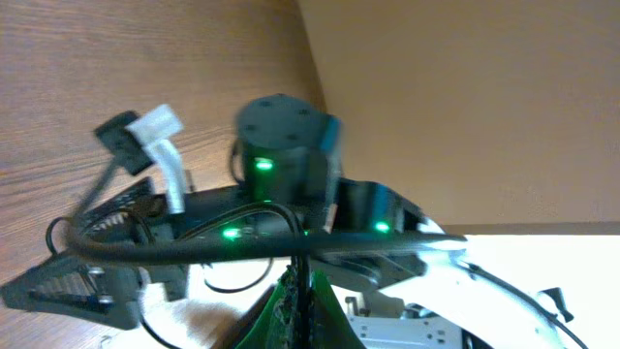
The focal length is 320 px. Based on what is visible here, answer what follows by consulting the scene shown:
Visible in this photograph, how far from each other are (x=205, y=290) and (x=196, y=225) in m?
0.320

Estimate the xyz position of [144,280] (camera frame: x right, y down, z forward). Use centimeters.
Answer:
(-10.8, 6.9, 20.3)

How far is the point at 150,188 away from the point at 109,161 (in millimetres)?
148

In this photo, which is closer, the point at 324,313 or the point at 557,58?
the point at 324,313

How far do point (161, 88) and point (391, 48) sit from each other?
60.4 cm

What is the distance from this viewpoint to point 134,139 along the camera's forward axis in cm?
21.0

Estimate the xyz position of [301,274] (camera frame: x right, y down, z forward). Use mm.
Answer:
(-3, 28, 88)

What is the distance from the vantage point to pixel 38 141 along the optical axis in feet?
1.093

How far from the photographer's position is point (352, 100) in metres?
0.924

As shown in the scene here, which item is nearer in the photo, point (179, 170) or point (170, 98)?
point (179, 170)

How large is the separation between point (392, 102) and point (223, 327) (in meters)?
0.685

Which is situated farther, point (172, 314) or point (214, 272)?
point (214, 272)

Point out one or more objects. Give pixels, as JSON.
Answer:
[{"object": "black strand", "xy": [305, 299]}]

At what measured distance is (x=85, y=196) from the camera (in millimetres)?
362

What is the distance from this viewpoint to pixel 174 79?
496mm

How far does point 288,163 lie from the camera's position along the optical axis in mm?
194

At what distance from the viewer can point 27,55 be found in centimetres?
33.5

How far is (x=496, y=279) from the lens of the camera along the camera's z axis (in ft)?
0.909
